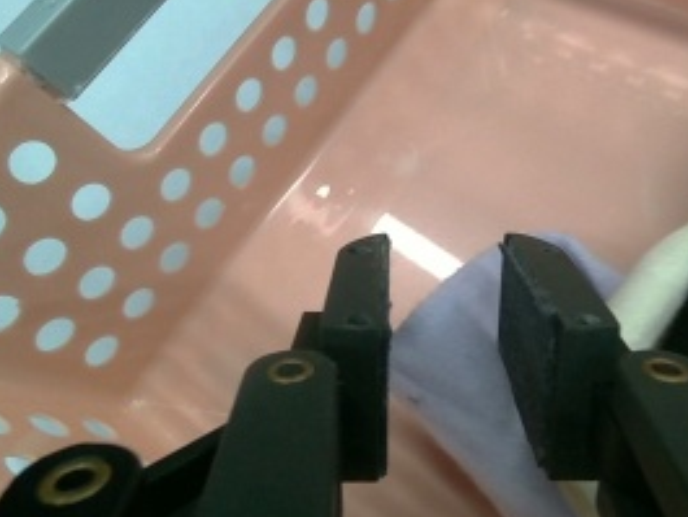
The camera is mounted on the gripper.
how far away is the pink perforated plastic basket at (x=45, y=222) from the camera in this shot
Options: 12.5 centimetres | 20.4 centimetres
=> 12.5 centimetres
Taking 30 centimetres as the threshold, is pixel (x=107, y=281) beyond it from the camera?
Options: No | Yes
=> No
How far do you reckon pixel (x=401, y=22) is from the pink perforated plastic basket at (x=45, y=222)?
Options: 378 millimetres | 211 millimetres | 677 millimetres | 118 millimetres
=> 118 millimetres
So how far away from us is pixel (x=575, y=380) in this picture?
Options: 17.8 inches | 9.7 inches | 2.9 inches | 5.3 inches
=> 2.9 inches
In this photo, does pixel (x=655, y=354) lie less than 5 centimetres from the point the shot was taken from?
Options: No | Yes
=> No
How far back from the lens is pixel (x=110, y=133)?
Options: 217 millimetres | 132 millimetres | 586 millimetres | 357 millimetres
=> 217 millimetres
